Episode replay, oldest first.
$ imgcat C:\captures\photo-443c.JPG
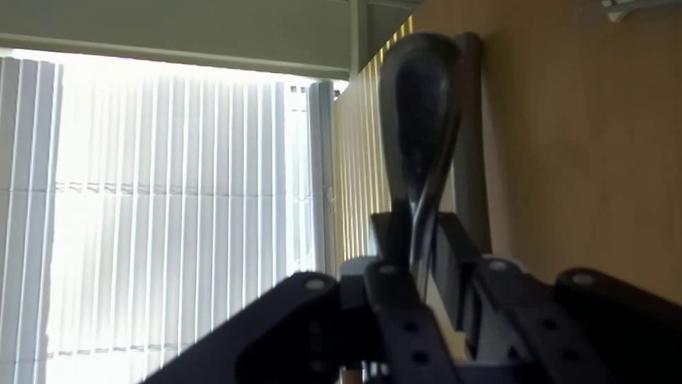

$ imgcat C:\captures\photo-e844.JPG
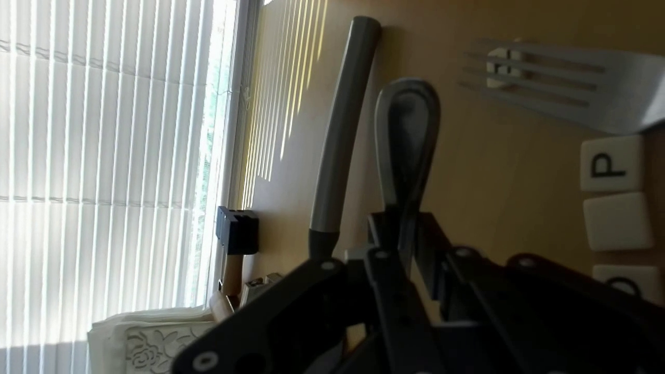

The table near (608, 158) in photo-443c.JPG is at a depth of 10.5 inches.
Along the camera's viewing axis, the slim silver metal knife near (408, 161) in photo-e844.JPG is 6.1 inches out.
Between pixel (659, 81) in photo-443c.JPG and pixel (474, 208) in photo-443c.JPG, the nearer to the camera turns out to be pixel (659, 81) in photo-443c.JPG.
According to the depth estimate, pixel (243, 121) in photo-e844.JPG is 24.8 inches from the camera.
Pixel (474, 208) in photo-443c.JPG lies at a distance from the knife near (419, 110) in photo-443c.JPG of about 8.0 inches.
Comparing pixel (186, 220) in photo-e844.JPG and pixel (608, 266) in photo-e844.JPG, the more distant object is pixel (186, 220) in photo-e844.JPG.
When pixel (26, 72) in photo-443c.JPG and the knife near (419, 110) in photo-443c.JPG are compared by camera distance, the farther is pixel (26, 72) in photo-443c.JPG.
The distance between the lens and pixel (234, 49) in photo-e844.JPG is 24.2 inches.
